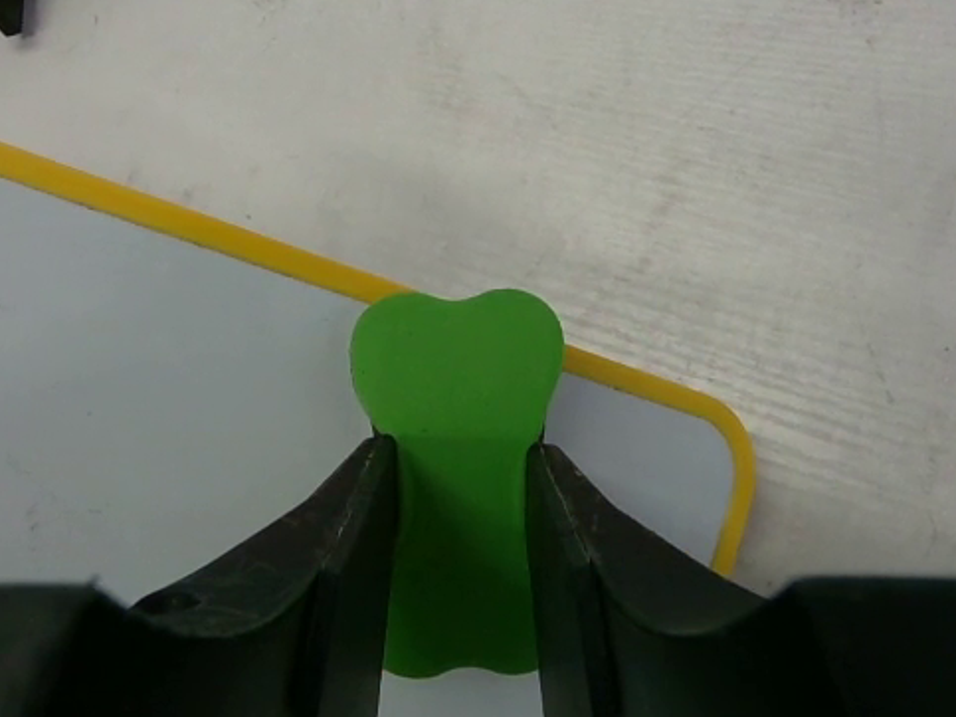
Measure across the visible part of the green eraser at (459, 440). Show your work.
Real size ≈ 6.7 cm
Opposite edges: (456, 302), (464, 667)
Size in pixels = √((464 − 456)² + (667 − 302)²) = 365 px
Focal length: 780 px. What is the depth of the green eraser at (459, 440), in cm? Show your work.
Distance = focal length × real size / size in pixels = 780 × 6.7 / 365 = 14.3 cm
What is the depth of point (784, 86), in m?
0.225
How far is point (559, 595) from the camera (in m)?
0.092
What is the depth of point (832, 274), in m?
0.212
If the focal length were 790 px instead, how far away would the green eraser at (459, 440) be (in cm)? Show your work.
Distance = focal length × real size / size in pixels = 790 × 6.7 / 365 = 14.5 cm
